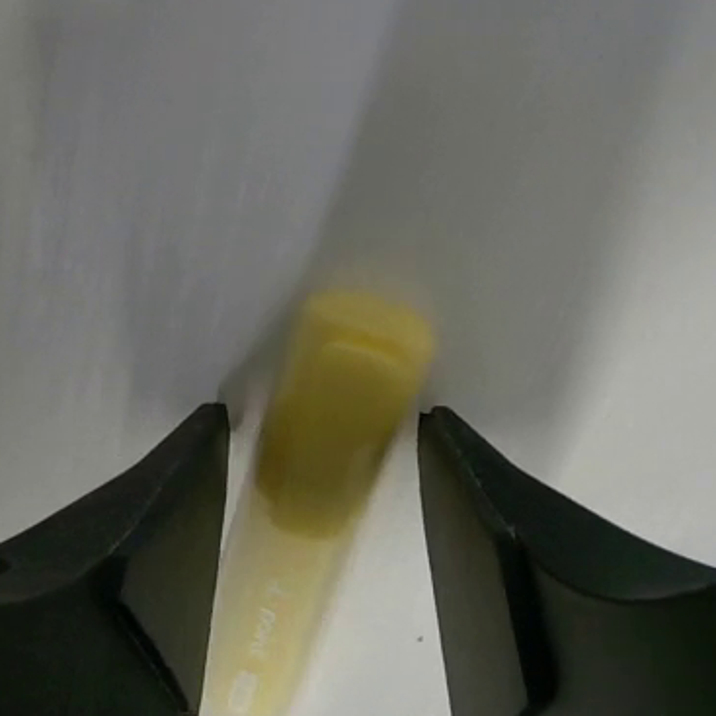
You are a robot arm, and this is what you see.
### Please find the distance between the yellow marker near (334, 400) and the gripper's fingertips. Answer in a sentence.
The distance separating the yellow marker near (334, 400) from the fingertips is 0.9 cm.

